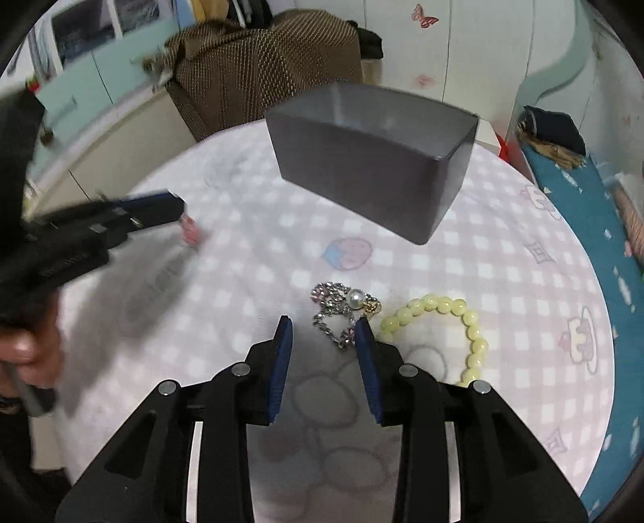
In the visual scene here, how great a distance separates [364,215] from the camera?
177mm

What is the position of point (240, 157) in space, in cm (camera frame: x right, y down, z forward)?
(-9.3, -12.0, 25.6)

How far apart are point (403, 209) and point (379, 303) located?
60 mm

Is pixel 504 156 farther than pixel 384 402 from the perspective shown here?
Yes

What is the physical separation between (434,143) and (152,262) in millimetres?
231

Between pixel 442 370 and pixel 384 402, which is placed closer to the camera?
pixel 384 402

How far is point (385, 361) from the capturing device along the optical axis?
8.0cm

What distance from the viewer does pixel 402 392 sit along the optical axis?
0.067 metres

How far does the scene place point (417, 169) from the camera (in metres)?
0.118

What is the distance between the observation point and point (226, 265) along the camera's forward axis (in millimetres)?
170

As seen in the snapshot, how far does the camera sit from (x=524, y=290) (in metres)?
0.127

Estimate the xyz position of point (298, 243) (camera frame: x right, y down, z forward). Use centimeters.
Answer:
(-1.7, -1.3, 17.3)

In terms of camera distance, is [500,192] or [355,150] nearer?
[355,150]

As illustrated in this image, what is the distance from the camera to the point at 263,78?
1.568 feet

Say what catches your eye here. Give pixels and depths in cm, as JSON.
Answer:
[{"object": "white pearl", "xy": [356, 298], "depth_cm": 14.4}]

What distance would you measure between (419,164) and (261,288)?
0.119m

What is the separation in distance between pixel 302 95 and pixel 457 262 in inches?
7.17

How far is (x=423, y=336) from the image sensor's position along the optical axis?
12.5 cm
